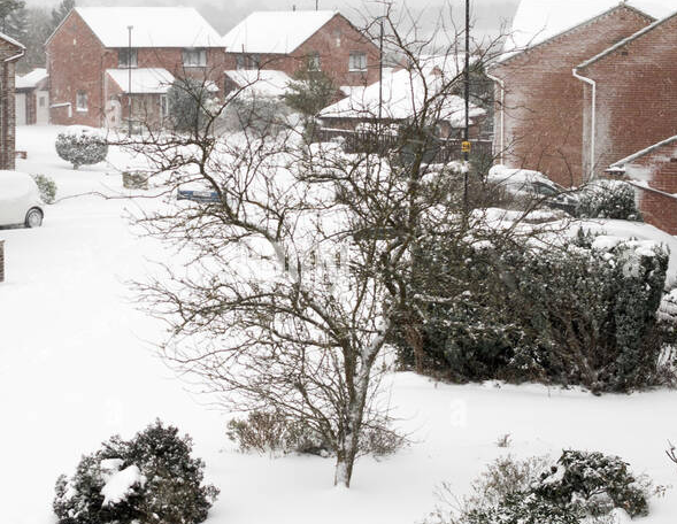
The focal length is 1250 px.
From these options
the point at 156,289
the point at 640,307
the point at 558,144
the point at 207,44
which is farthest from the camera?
the point at 207,44

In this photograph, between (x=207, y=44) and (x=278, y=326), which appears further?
(x=207, y=44)

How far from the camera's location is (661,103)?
41582 mm

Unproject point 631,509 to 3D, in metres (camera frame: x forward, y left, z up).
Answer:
(11.51, -2.68, -2.27)

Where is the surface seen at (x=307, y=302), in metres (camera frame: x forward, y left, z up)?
(12.62, 0.31, -0.41)

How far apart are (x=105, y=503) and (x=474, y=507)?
3.46 m

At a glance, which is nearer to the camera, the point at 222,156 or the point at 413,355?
the point at 222,156

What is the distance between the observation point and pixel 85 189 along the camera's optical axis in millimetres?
51803

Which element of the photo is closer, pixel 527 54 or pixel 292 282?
pixel 292 282

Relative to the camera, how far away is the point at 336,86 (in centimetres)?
7094

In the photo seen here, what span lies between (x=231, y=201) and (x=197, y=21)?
65783mm

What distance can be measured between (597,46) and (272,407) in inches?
1360

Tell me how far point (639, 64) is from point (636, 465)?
3040 cm

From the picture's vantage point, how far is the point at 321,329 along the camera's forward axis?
12704mm

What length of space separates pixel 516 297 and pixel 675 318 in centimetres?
253

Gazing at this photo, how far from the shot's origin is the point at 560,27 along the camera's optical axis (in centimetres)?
4862

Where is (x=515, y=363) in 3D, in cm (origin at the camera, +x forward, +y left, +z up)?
(1729, -243, -140)

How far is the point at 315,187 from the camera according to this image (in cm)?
1602

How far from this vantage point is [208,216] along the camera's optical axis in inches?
512

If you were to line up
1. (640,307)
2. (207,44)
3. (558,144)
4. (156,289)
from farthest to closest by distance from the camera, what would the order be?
(207,44)
(558,144)
(640,307)
(156,289)

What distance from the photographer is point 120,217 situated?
132 ft

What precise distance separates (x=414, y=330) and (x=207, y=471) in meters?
2.84

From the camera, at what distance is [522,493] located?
11.5 metres
